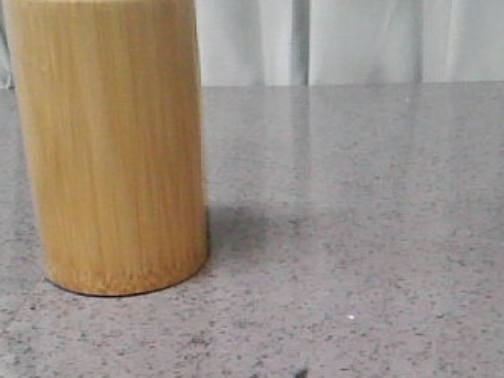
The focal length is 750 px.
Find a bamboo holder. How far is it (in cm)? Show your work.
Location: (104, 52)
Edges: (25, 145), (200, 131)
Size in the image = sqrt((200 - 25)**2 + (145 - 131)**2) = 176 px
Actual size ~ 7.6 cm
Depth = focal length * actual size / size in the image = 750 * 7.6 / 176 = 32.4 cm
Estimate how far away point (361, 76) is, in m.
0.744
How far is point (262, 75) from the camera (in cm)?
75.3
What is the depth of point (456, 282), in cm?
35.3
